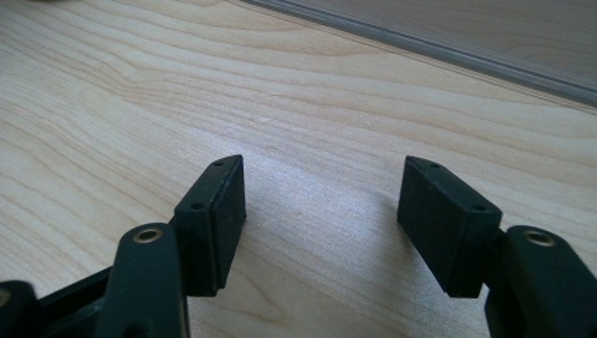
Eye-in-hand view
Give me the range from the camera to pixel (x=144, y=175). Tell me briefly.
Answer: The distance between the lens and pixel (x=144, y=175) is 11.8 centimeters.
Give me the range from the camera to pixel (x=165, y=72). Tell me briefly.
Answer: The distance between the lens and pixel (x=165, y=72) is 14.4 centimeters.
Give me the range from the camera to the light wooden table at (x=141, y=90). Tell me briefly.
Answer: The distance between the lens and the light wooden table at (x=141, y=90) is 13.9 centimeters.
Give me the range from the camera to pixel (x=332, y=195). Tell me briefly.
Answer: The distance between the lens and pixel (x=332, y=195) is 11.5 centimeters.
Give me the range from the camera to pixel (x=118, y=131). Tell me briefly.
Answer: The distance between the lens and pixel (x=118, y=131) is 12.8 centimeters.
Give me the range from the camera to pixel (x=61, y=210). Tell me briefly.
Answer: The distance between the lens and pixel (x=61, y=210) is 11.1 centimeters.
